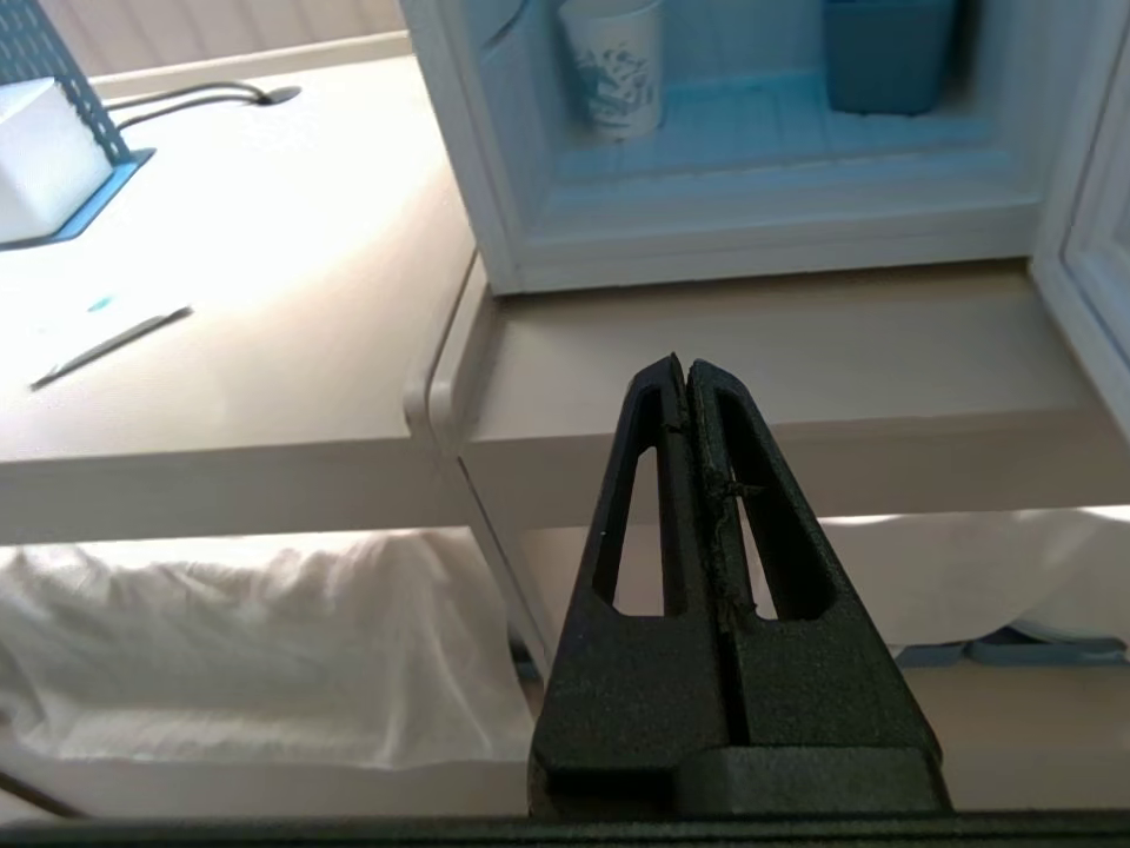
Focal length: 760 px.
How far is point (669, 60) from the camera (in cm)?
60.2
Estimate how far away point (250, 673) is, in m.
0.87
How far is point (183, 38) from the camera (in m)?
0.97
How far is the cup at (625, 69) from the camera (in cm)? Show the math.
Real size: about 6.0 cm
Endpoints: (576, 70), (661, 69)
Apparent size = sqrt((661 - 576)^2 + (70 - 69)^2) = 85 px
Depth = focal length * real size / apparent size = 760 * 6.0 / 85 = 53.6 cm
